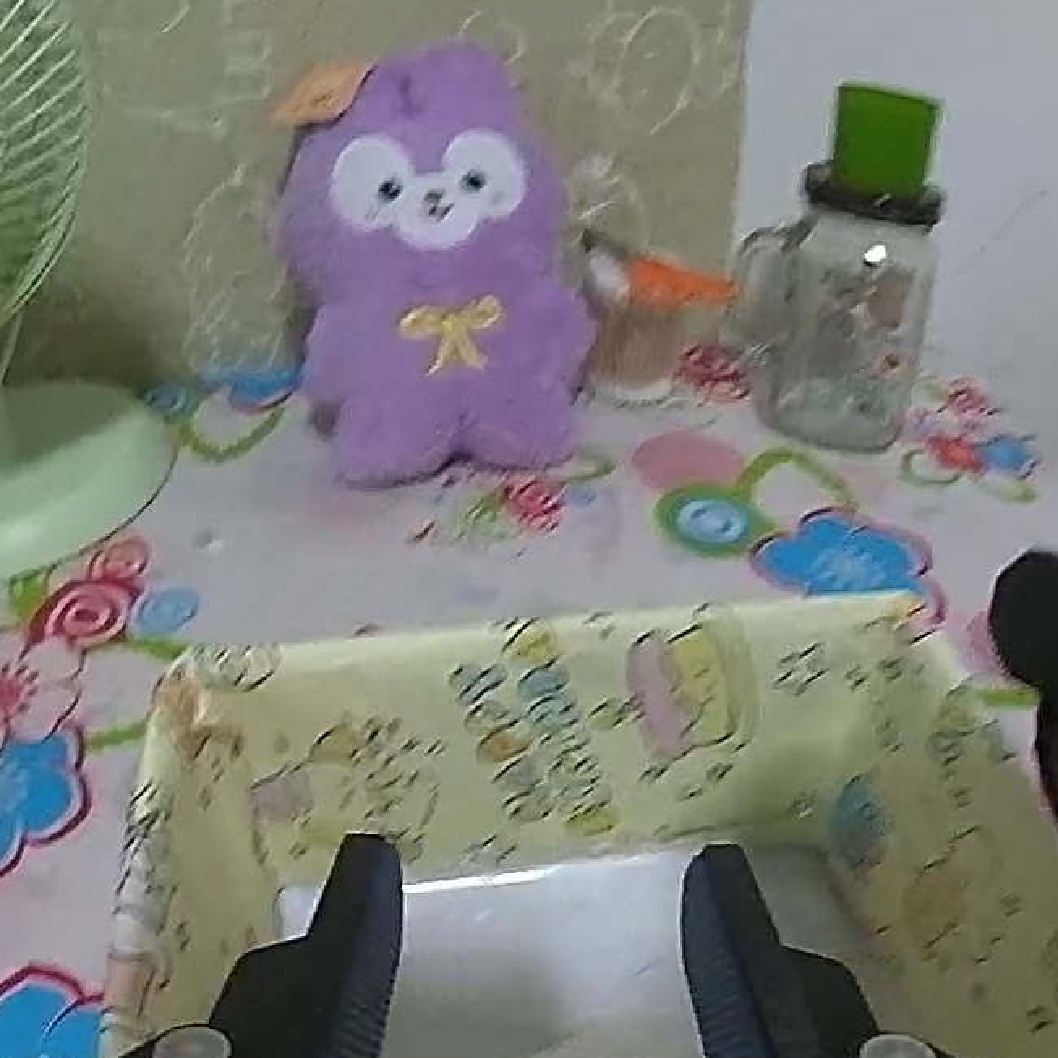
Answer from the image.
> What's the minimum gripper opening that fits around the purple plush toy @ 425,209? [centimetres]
Probably around 12.1 centimetres.
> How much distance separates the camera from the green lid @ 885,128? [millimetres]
406 millimetres.
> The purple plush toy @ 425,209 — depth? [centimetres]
It's roughly 42.8 centimetres from the lens.
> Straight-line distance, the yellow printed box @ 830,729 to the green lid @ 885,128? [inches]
Estimated: 11.9 inches.
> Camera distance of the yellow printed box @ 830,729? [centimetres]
Roughly 27.2 centimetres.
